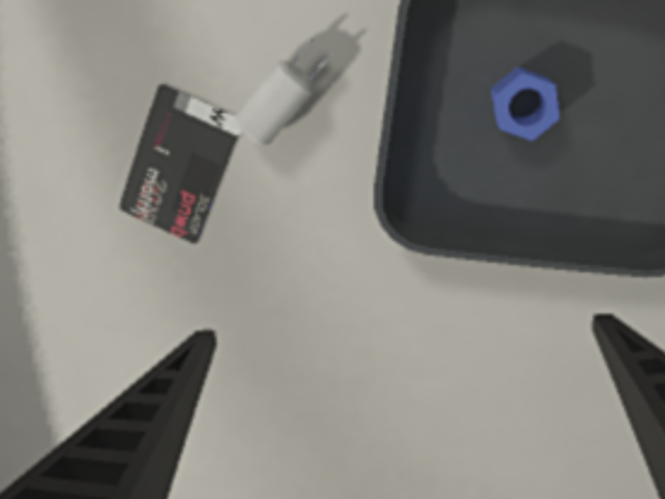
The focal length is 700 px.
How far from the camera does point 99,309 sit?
45.4cm

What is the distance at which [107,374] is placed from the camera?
0.477 meters

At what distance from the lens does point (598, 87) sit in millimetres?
356

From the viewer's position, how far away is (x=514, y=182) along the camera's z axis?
384mm

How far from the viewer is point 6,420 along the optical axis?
1.685 ft

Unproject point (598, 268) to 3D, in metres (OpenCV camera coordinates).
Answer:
(0.150, 0.014, 0.379)

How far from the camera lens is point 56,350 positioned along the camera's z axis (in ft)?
1.555

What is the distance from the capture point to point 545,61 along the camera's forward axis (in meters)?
0.353

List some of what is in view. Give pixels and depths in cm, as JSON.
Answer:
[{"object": "card", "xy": [179, 162], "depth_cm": 40.1}, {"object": "nut", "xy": [538, 114], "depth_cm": 35.8}, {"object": "charger", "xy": [275, 100], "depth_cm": 35.6}, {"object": "tray", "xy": [608, 136], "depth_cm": 36.7}]

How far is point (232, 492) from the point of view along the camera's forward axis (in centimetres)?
51.5
